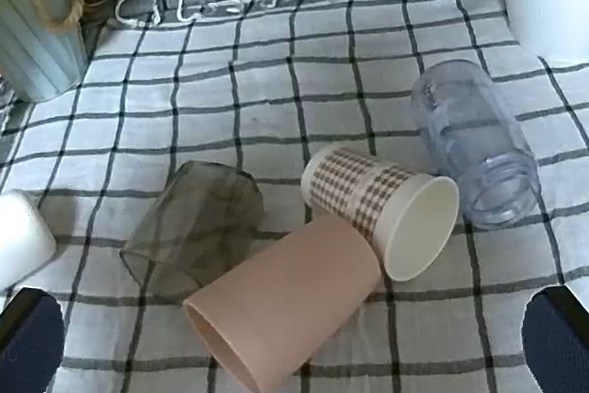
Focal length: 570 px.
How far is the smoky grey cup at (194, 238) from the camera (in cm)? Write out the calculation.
Real span ≈ 12.0 cm
Edges: (154, 297), (240, 171)
Apparent span = √((240 − 154)² + (297 − 171)²) = 153 px
Distance from the camera = focal length × real span / apparent span = 570 × 12.0 / 153 = 44.7 cm
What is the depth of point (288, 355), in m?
0.30
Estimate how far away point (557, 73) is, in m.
0.50
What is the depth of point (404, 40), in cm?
56.9
